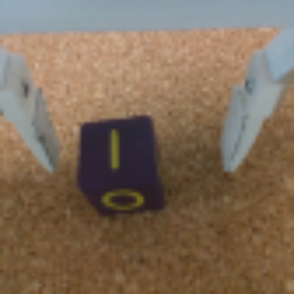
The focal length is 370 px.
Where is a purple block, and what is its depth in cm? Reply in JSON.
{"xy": [117, 173], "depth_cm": 15.4}
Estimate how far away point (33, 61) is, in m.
0.251
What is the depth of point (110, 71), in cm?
23.7
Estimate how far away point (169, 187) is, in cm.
19.3
